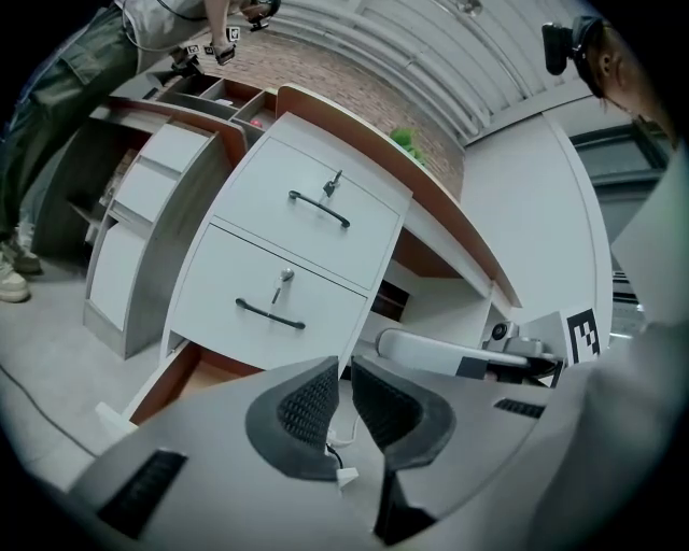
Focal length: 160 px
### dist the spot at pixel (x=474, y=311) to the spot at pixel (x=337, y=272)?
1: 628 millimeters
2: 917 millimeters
1

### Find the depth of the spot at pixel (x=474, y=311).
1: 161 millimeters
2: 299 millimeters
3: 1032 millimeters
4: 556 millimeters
4

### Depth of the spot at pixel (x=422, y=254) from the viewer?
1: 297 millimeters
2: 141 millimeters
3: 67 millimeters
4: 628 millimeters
4

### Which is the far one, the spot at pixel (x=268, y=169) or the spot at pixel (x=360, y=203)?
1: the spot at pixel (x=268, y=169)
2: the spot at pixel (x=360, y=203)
2

